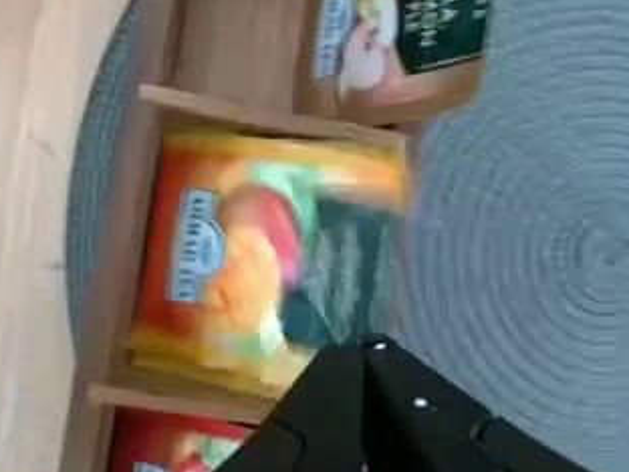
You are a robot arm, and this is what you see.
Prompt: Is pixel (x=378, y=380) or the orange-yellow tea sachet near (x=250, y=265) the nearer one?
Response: pixel (x=378, y=380)

